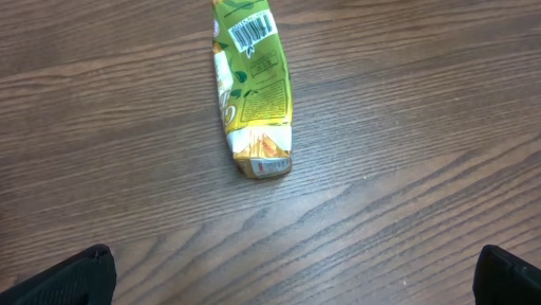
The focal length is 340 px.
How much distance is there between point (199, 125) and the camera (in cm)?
28.5

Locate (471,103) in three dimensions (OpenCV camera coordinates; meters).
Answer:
(0.176, -0.043, 0.289)

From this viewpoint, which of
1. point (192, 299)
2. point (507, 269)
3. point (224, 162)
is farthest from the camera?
point (224, 162)

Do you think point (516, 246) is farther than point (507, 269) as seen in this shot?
Yes

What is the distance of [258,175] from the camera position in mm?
248

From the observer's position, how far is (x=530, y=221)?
0.264 metres

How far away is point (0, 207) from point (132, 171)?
100 millimetres

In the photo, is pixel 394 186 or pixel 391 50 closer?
pixel 394 186

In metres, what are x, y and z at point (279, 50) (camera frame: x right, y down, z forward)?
(0.006, -0.070, 0.233)

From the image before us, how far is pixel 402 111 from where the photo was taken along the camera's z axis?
0.287 m

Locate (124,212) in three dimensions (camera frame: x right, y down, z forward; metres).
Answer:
(-0.111, 0.045, 0.268)

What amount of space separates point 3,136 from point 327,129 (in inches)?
10.25

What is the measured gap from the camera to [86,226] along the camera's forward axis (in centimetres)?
26.5

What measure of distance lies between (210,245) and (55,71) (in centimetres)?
19.8

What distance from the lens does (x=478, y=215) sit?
265 millimetres

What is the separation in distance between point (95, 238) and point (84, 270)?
0.205 m

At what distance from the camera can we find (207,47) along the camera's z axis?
0.303 m

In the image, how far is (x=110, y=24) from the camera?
30.9cm

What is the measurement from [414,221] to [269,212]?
0.372 feet

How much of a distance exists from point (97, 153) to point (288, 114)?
0.161m

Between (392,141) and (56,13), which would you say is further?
(56,13)

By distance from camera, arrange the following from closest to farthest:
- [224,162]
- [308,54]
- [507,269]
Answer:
[507,269] → [224,162] → [308,54]

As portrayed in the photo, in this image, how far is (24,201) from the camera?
27.0 cm
